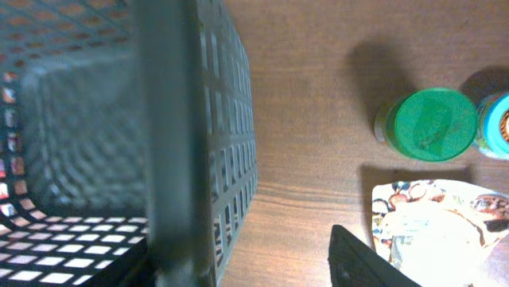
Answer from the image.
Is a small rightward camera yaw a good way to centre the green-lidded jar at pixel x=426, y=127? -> yes
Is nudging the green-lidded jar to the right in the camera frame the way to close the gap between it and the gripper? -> no
